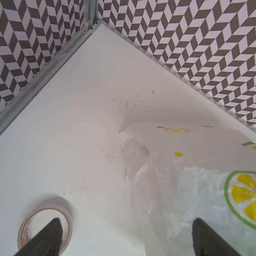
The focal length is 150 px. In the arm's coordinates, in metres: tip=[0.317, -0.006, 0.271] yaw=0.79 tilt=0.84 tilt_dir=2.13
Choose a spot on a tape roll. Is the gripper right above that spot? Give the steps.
Tape roll: at (54, 203)
Spot straight below the gripper: (89, 205)
Offset right in the picture ≈ -0.073 m
Offset up in the picture ≈ 0.004 m
Picture right, in the arm's axes = (cos(yaw), sin(yaw)) = (cos(0.79), sin(0.79)) = (0.704, 0.710)
Picture up, in the arm's axes = (-sin(yaw), cos(yaw)) = (-0.710, 0.704)
Move = offset right · picture right + offset up · picture up = -0.073 · (0.704, 0.710) + 0.004 · (-0.710, 0.704) = (-0.054, -0.049) m
Target = tip + move = (0.317, -0.006) + (-0.054, -0.049) = (0.263, -0.055) m
Length of the move = √((-0.054)² + (-0.049)²) = 0.073 m
Lined up (within 0.02 m)? 0.073 ≥ 0.02, so no
